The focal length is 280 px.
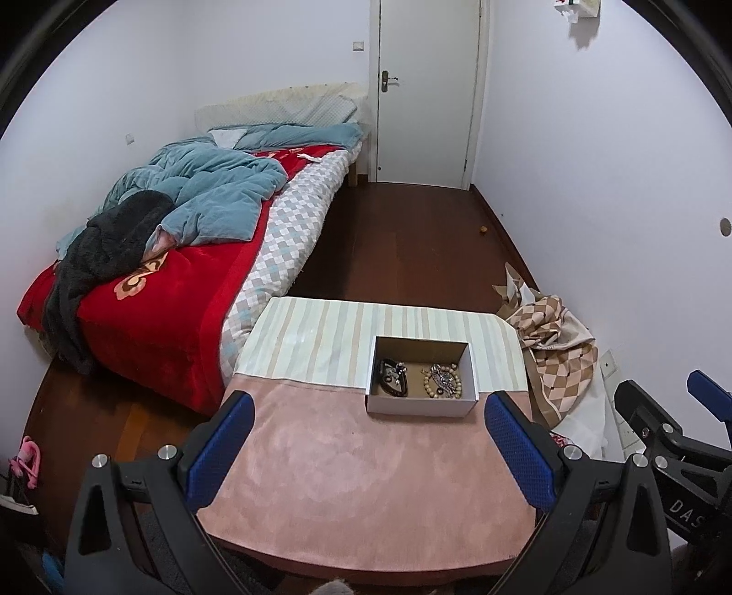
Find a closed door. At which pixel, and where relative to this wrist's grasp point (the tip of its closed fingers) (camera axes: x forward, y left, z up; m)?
[426,92], offset (1.581, -0.467, 1.783)

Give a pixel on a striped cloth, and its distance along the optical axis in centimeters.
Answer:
(320, 334), 58.8 centimeters

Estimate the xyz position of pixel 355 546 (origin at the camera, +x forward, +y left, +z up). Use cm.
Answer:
(30.5, 1.8, -34.7)

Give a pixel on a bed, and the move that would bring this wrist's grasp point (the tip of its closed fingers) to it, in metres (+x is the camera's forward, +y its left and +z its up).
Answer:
(174, 256), offset (0.570, 0.591, 0.199)

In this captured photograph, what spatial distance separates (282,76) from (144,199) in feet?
5.600

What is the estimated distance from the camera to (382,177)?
2342mm

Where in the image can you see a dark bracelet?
(392, 376)

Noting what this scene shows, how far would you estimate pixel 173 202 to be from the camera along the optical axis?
85.2 cm

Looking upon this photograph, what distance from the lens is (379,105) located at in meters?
1.831

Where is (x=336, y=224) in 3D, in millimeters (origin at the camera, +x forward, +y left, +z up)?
(1790, 210, 570)

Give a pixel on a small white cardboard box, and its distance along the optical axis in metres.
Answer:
[421,405], 0.430 metres

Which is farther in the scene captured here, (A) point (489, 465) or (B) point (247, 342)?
(B) point (247, 342)

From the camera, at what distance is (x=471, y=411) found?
0.466 meters

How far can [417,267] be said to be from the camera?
148.3cm

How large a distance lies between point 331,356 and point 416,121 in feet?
7.192

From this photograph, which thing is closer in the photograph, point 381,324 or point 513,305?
point 381,324

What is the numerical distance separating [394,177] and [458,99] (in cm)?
94.3

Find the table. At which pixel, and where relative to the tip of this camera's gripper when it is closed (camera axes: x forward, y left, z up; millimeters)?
(366, 494), offset (236, 1, -249)

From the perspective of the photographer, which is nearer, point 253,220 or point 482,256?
point 253,220

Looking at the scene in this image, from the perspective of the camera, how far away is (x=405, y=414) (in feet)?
1.518

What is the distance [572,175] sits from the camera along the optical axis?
0.883 m

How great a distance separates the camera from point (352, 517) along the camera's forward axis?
34.0cm

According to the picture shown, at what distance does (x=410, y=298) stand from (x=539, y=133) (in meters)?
1.164
